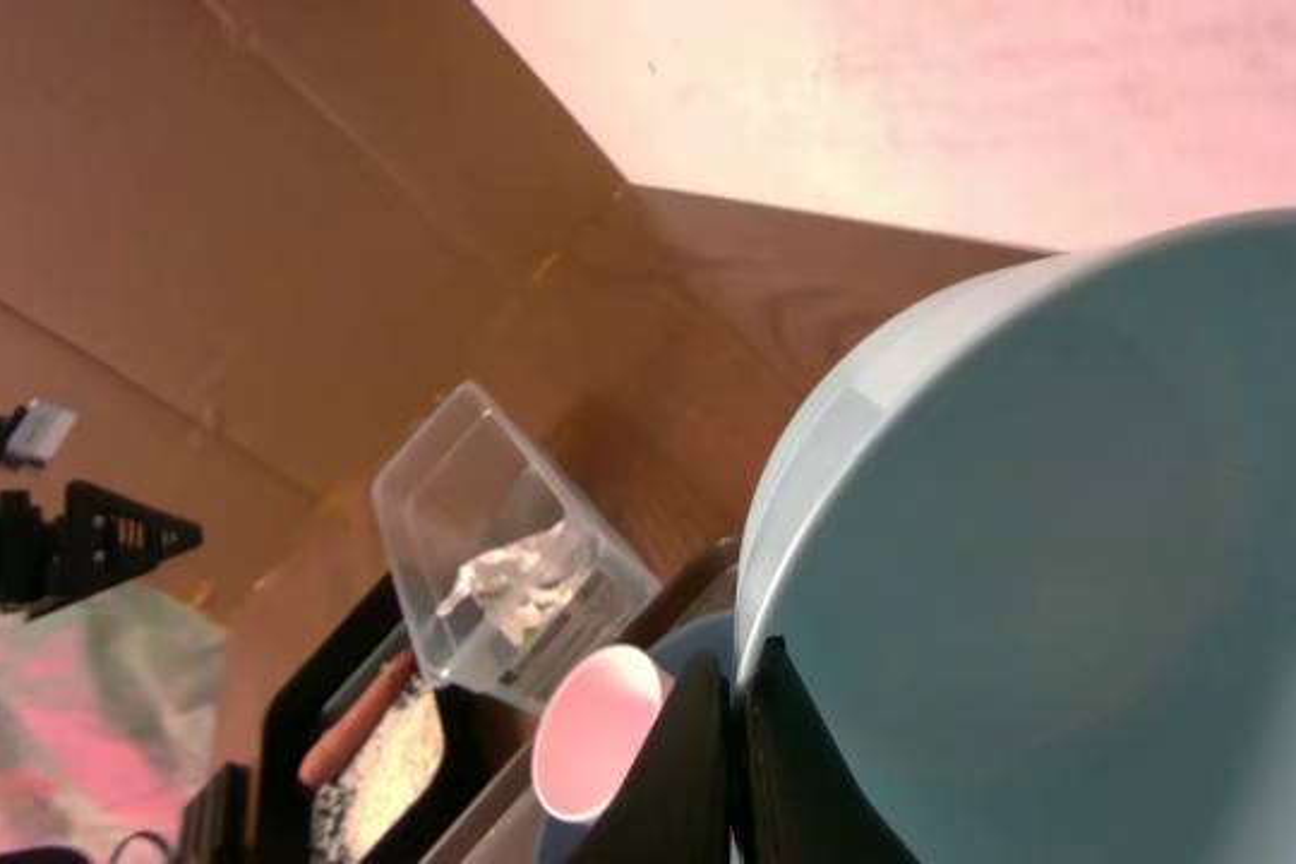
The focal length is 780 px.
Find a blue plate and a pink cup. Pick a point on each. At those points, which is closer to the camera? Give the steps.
Blue plate: pixel (716, 627), depth ≈ 39.7 cm
Pink cup: pixel (606, 706), depth ≈ 35.8 cm
Depths: 35.8 < 39.7
Closer to the camera: pink cup
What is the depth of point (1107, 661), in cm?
14.8
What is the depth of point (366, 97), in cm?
92.9
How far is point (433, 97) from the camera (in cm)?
96.1
